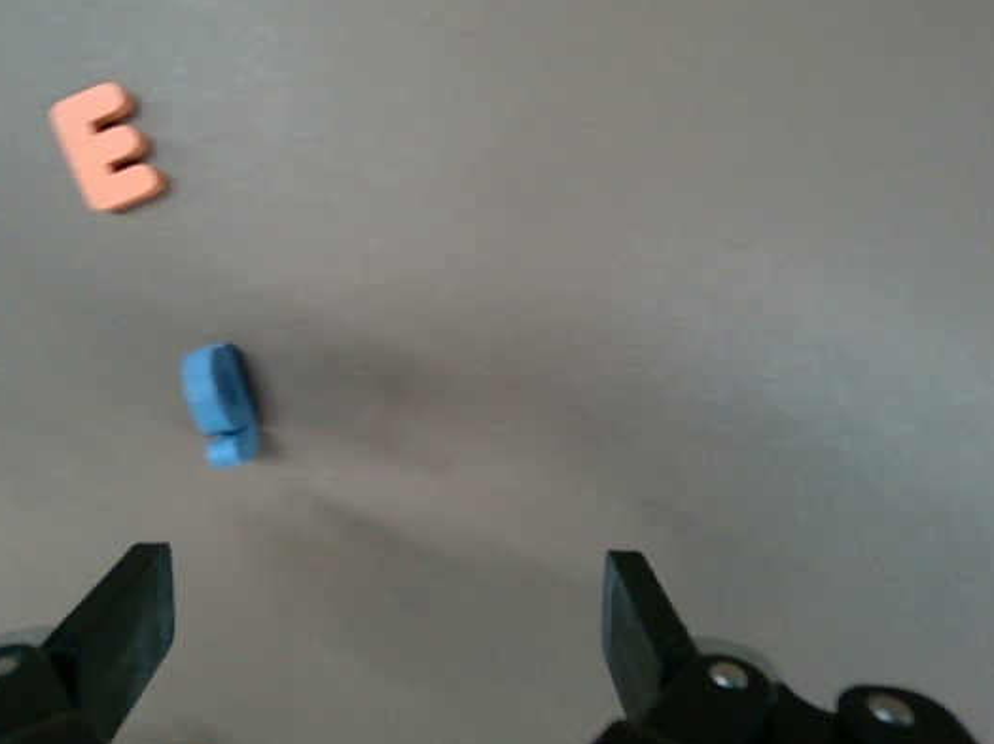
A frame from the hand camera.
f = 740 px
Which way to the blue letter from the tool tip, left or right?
Left
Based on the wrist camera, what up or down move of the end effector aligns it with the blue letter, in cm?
Up: 3.2 centimetres
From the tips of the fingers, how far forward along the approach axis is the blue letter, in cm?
Roughly 3.9 centimetres
